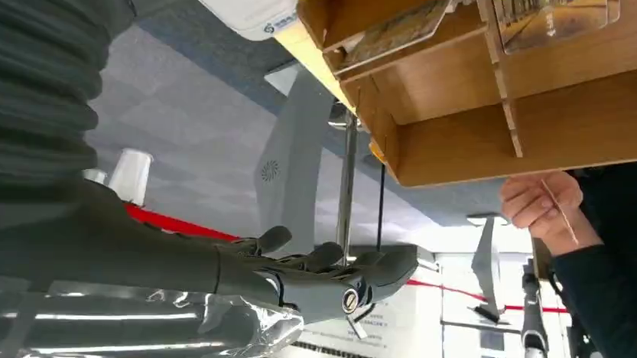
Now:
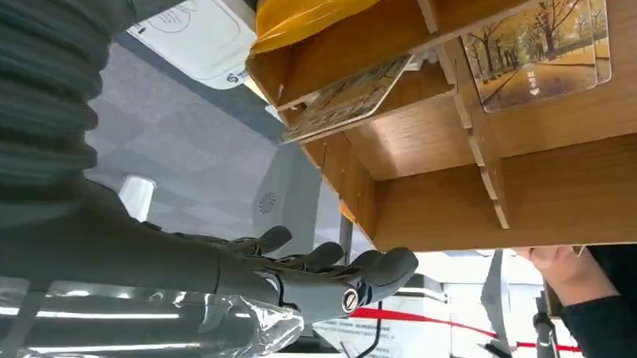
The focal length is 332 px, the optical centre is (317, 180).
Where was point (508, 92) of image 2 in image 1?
[527, 35]
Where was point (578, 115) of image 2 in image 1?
[587, 54]
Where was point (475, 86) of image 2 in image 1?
[498, 29]
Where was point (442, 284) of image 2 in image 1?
[434, 254]
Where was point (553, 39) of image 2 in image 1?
out of view
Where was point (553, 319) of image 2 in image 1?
[540, 280]
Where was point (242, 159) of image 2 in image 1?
[240, 131]
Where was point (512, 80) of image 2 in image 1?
[532, 23]
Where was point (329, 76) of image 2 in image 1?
[373, 18]
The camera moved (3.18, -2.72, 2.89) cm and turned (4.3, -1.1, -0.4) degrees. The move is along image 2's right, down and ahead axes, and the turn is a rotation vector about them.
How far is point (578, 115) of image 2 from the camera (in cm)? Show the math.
In image 1: (587, 54)
Lens distortion: small
Without the rotation = (587, 54) rotated by (-4.3, 1.1, 0.4) degrees = (592, 82)
Shift in y = 82 - 115 = -33 px
Pixels from centre = 82 - 180 = -98 px
Depth = (focal length * move down - pixels from centre * move ahead) / shift = (332 * (-2.72) - (-98) * 2.89) / (-33) = (-903.04 - (-283.22)) / (-33) = -619.82 / (-33) = 18.8 cm
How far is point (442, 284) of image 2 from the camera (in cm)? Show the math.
In image 1: (434, 254)
Lens distortion: small
Without the rotation = (434, 254) rotated by (-4.3, 1.1, 0.4) degrees = (443, 282)
Shift in y = 282 - 284 = -2 px, too small to triangulate
Estimated depth ~ 506.8 cm
